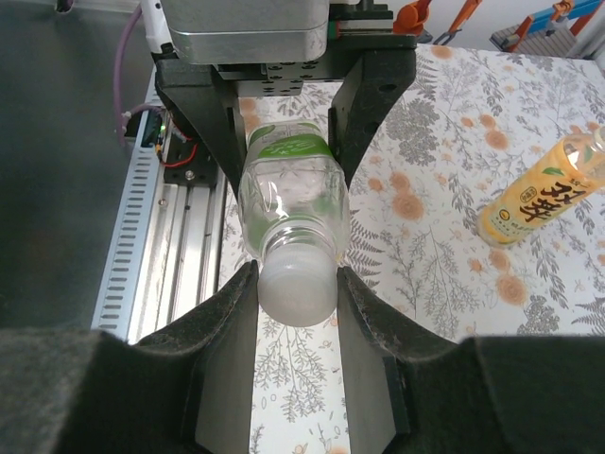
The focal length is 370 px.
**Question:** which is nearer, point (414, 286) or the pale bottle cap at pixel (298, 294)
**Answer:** The pale bottle cap at pixel (298, 294), I think.

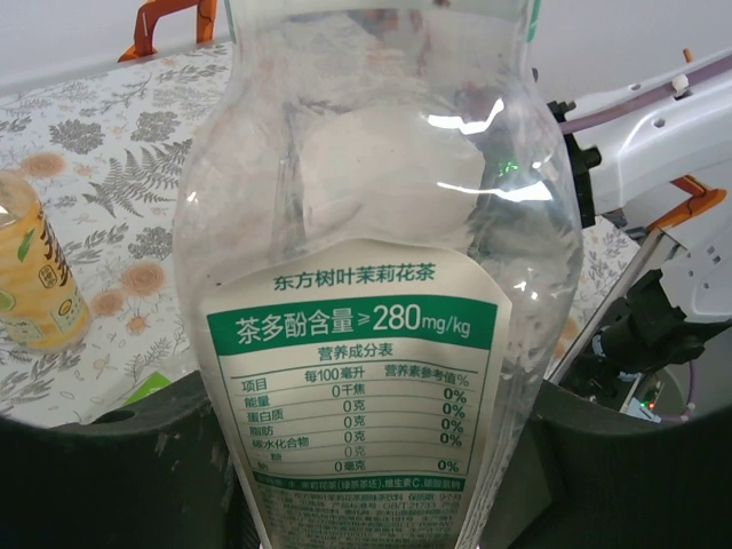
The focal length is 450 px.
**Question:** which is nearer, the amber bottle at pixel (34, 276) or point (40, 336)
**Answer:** The amber bottle at pixel (34, 276), I think.

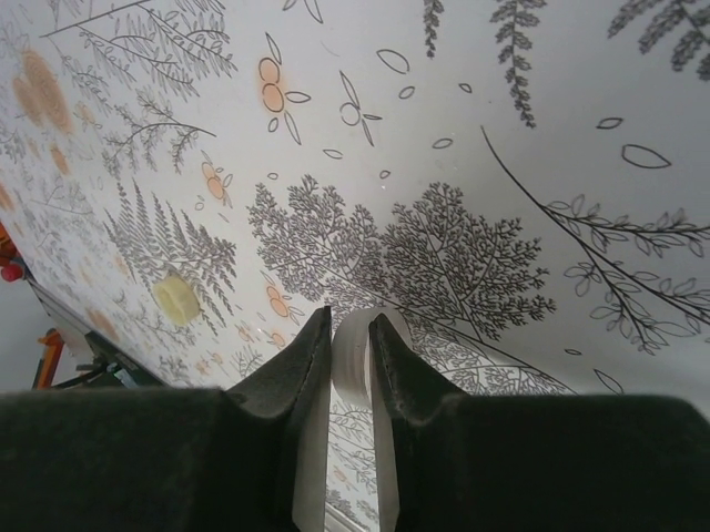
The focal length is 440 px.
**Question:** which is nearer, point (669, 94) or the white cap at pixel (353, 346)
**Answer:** Point (669, 94), I think.

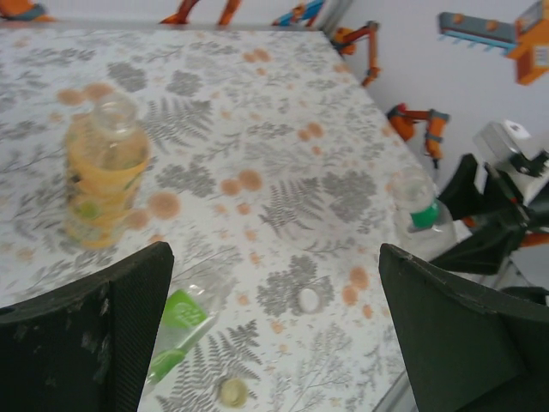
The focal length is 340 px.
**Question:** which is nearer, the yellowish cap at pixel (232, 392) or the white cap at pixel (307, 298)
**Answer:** The yellowish cap, I think.

